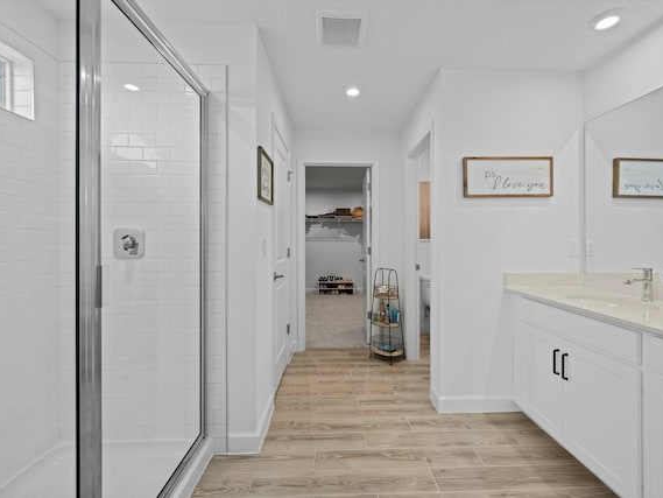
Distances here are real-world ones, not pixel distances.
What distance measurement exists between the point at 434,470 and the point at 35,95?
2.31 meters

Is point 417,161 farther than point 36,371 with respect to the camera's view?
Yes

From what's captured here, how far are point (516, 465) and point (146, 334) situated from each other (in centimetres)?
198

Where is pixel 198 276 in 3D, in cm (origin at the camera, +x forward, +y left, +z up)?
(211, 71, -15)

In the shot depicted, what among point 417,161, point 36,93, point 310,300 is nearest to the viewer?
point 36,93

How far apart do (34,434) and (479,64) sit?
2.99m

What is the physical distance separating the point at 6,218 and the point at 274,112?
77.3 inches

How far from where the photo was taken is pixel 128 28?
5.01ft

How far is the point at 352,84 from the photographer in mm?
2981

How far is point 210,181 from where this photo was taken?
2.18m

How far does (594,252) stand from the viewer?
259cm

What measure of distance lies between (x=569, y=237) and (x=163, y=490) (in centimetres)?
283

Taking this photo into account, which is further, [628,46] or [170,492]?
[628,46]

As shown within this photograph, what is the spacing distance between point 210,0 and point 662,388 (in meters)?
2.61

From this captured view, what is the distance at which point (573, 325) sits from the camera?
1982 mm

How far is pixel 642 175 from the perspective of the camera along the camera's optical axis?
2.23 metres

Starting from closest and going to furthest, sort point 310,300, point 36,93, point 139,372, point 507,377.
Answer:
point 36,93
point 139,372
point 507,377
point 310,300

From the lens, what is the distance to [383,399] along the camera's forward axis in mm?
2937

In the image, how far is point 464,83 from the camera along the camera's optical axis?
2666 millimetres

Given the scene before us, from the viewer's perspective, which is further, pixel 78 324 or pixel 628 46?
pixel 628 46

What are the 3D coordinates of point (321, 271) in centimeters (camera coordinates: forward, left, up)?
(878, 23, -50)

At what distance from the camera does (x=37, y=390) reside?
127 centimetres

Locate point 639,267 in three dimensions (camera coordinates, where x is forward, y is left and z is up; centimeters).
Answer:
(226, -182, -11)
